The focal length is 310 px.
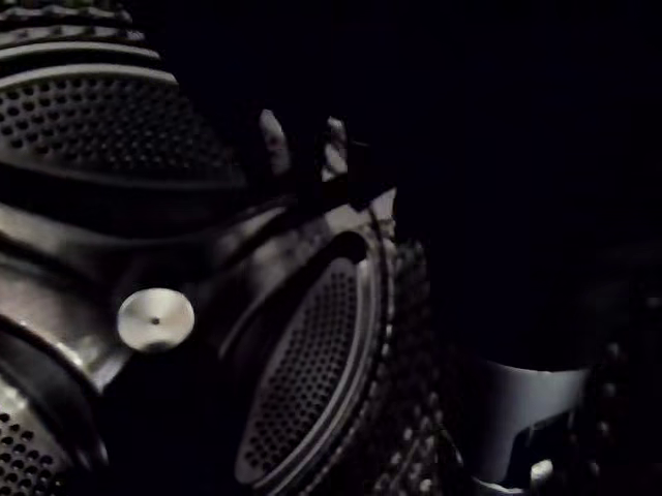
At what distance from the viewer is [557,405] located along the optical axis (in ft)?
0.305

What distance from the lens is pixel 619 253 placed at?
6.2 cm

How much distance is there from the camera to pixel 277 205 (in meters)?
0.200

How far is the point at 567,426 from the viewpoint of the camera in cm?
9.6

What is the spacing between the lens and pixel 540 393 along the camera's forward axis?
0.092m

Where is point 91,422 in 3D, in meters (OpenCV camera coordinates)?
(-0.124, 0.082, 0.156)

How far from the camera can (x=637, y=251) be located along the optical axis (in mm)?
61

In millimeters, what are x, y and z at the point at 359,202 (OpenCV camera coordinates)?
(17, -49, 277)

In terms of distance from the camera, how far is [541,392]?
0.092 metres

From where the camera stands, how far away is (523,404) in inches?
3.66
